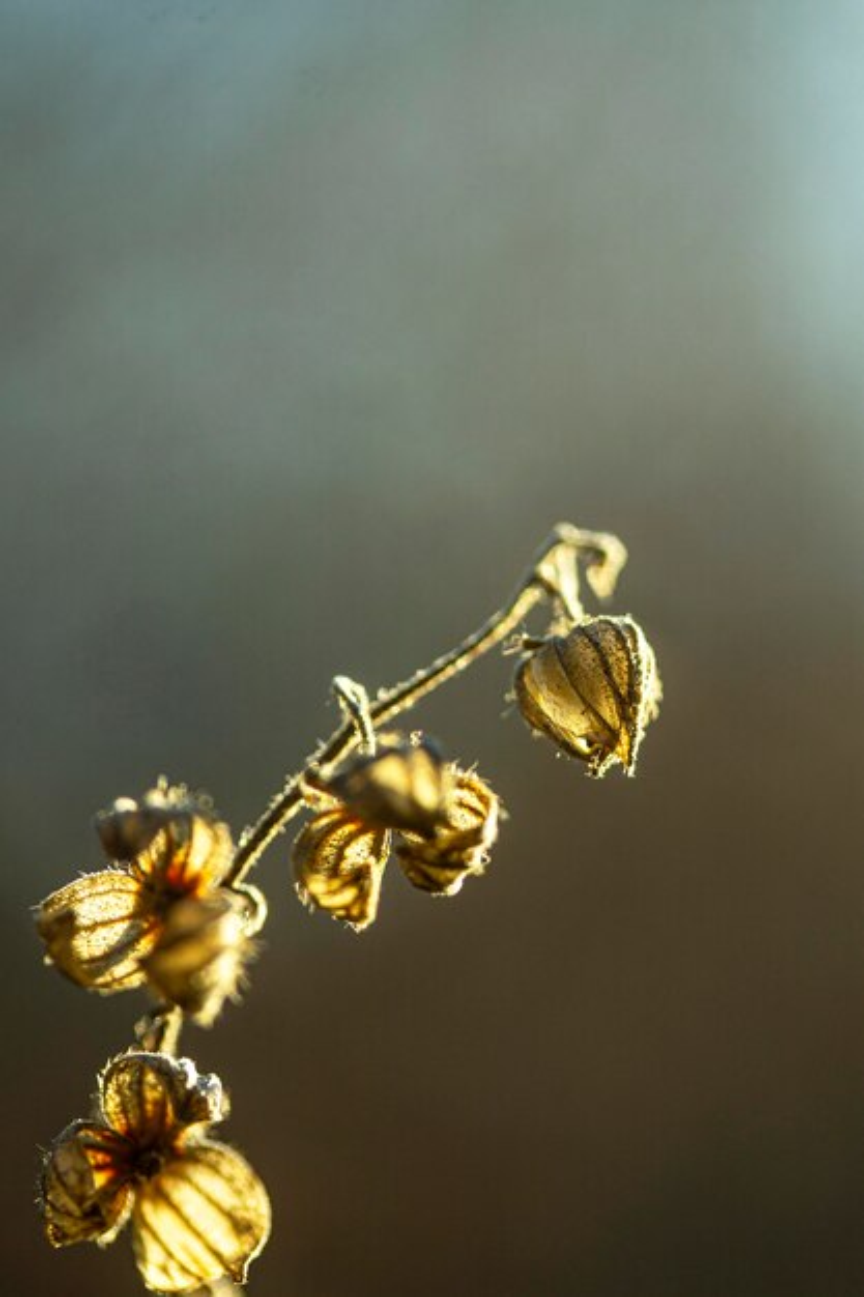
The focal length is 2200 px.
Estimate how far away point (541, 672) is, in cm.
12.0
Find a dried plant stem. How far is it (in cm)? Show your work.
Pixel: (450, 664)
Edge pixels: (226, 879), (608, 535)
Apparent span = √((608 − 226)² + (879 − 535)²) = 514 px
Actual span ≈ 2.6 cm
Distance = focal length × actual span / apparent span = 2200 × 2.6 / 514 = 11.1 cm
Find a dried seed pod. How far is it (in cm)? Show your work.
Pixel: (158, 1177)
Edge pixels: (100, 1078), (237, 1281)
Apparent span = √((237 − 100)² + (1281 − 1078)²) = 245 px
Actual span ≈ 1.2 cm
Distance = focal length × actual span / apparent span = 2200 × 1.2 / 245 = 10.8 cm
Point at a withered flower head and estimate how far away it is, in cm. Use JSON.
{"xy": [154, 908], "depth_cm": 10.7}
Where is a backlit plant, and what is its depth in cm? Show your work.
Pixel: (340, 873)
Edge pixels: (42, 1208), (614, 537)
Apparent span = √((614 − 42)² + (1208 − 537)²) = 882 px
Actual span ≈ 4.3 cm
Distance = focal length × actual span / apparent span = 2200 × 4.3 / 882 = 10.7 cm
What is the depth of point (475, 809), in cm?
10.8
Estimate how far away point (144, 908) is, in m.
0.107
